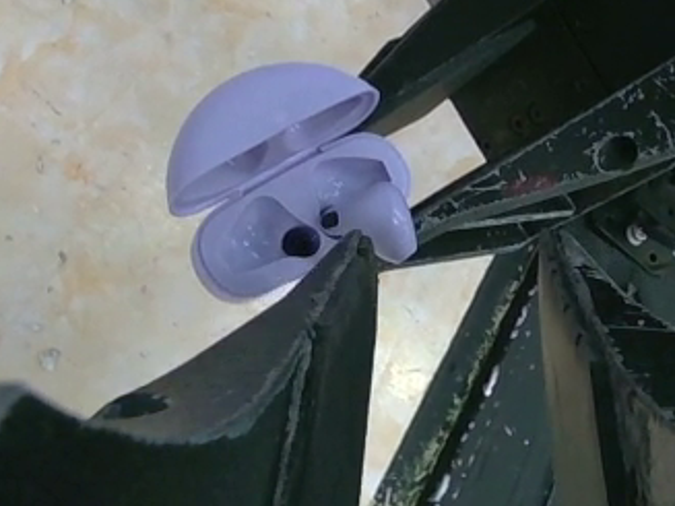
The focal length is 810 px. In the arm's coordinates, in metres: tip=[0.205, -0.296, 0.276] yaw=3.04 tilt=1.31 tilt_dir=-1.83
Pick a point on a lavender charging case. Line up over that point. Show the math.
Lavender charging case: pixel (267, 155)
Going straight down, the gripper lands at: (178, 388)
Gap right in the image ~ -0.031 m, after correcting for the viewing angle (in raw pixels, the point is right of the landing spot)
Gap up in the image ~ 0.021 m
Image right, in the arm's axes = (cos(yaw), sin(yaw)) = (cos(3.04), sin(3.04)) = (-0.995, 0.101)
Image up, in the arm's axes = (-sin(yaw), cos(yaw)) = (-0.101, -0.995)
Move = gap right * image right + gap up * image up = -0.031 * (-0.995, 0.101) + 0.021 * (-0.101, -0.995) = (0.029, -0.024) m
Goal = tip + move = (0.205, -0.296) + (0.029, -0.024) = (0.234, -0.320) m
Distance to move = sqrt(0.029**2 + (-0.024)**2) = 0.038 m
Lined up to begin with (within 0.02 m)? 0.038 >= 0.02, so no
